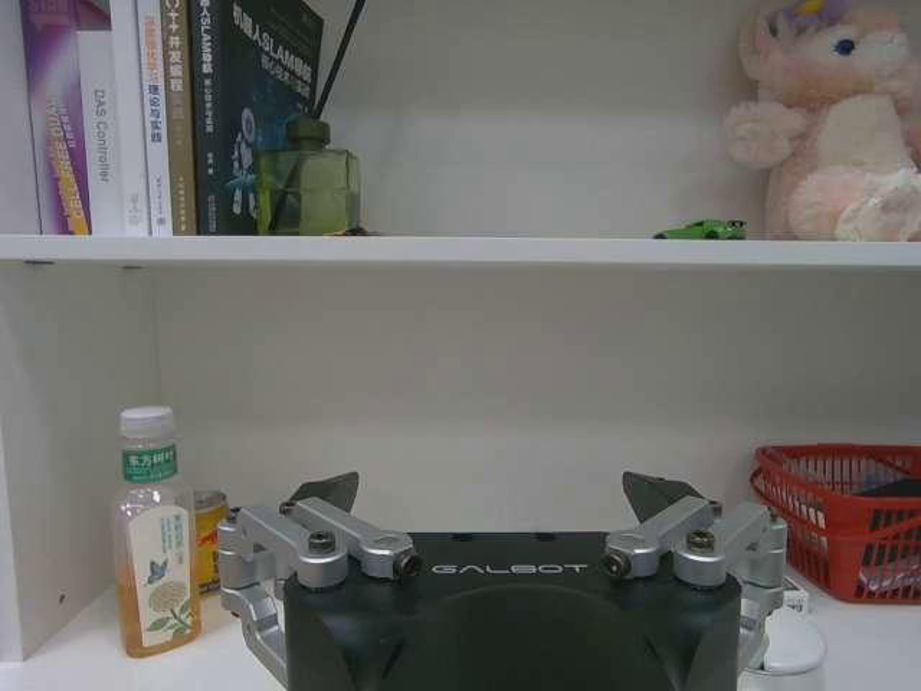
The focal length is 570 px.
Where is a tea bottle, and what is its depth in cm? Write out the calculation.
Pixel: (154, 529)
Opposite edges: (148, 408), (160, 652)
Size in pixels = sqrt((160 - 148)^2 + (652 - 408)^2) = 244 px
True size ≈ 20.7 cm
Distance = focal length * true size / size in pixels = 570 * 20.7 / 244 = 48.4 cm
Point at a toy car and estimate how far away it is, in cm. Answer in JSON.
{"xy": [701, 229], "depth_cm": 50.7}
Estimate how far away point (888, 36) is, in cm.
54.3
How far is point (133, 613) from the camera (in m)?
0.464
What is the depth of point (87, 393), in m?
0.548
